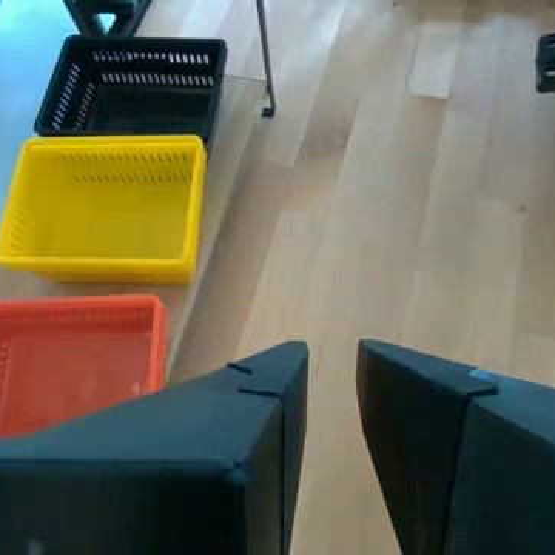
If this image were split down the middle into two tiles, which tile would hold the orange basket located at (47,359), left or right? left
Would rotating the camera to the left push the yellow basket located at (105,198) further from the centre of view? no
If the camera were level and pointing due north, would the orange basket located at (47,359) be toward the west or east? west
